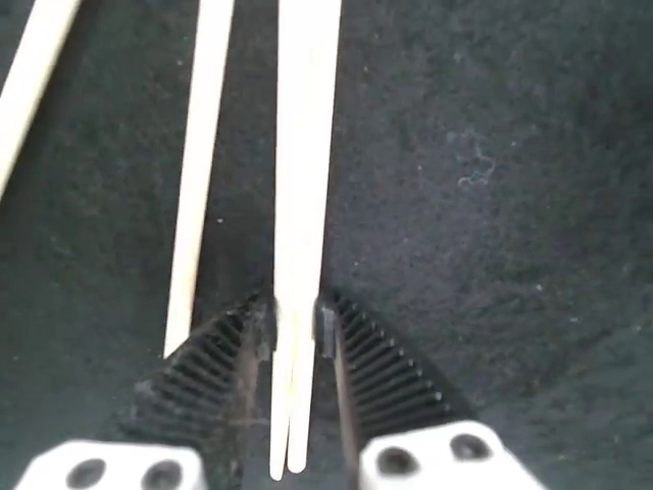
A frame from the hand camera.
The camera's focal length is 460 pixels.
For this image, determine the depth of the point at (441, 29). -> Estimated at 9.5 centimeters.
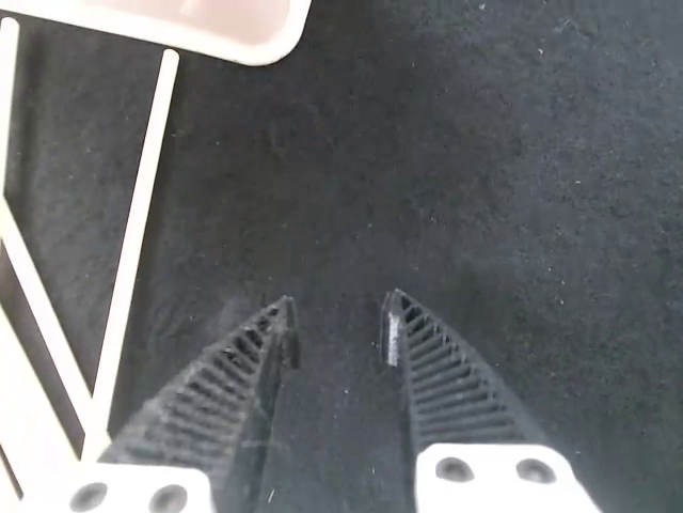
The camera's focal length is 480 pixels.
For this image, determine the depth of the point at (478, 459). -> Estimated at 7.8 centimeters.
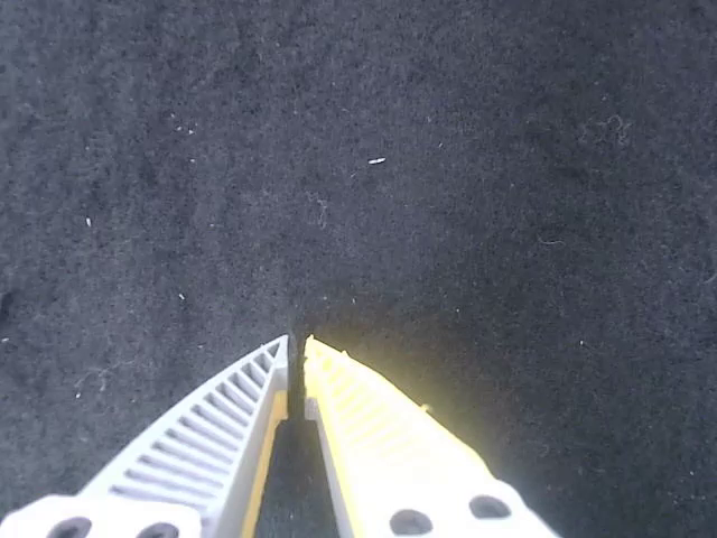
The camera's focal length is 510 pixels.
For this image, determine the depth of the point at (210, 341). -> Estimated at 13.6 centimeters.
